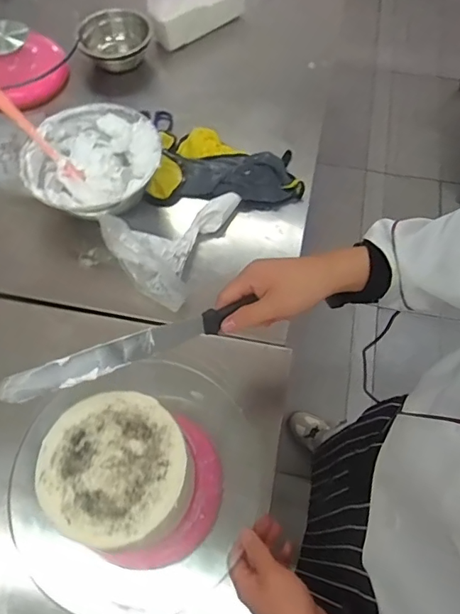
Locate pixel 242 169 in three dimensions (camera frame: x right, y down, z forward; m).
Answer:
(0.021, -0.232, 0.819)

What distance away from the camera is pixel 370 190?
1867 mm

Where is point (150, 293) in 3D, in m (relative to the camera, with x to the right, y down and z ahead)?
(-0.124, -0.021, 0.763)

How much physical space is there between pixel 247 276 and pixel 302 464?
1002mm

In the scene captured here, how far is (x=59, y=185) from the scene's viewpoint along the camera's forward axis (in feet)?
2.732

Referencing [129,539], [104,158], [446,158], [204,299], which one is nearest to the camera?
[129,539]

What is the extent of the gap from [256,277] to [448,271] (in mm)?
183

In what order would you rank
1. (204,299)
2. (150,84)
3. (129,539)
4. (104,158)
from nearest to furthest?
1. (129,539)
2. (204,299)
3. (104,158)
4. (150,84)

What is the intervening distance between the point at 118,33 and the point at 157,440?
87.0 centimetres

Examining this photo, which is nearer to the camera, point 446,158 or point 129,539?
point 129,539

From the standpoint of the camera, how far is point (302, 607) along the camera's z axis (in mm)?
481

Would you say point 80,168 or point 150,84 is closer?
point 80,168

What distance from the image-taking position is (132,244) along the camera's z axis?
65.9cm

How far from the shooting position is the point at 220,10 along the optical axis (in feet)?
3.374

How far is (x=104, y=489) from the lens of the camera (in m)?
0.470

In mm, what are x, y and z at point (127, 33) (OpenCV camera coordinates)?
(-210, -561, 996)

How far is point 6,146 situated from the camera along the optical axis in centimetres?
89.4

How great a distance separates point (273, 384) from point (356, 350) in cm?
66.0

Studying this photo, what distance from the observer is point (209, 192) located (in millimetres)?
849

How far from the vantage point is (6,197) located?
81.6cm

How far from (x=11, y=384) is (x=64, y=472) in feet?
0.368

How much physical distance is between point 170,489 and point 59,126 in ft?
2.127

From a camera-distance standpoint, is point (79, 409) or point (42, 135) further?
point (42, 135)
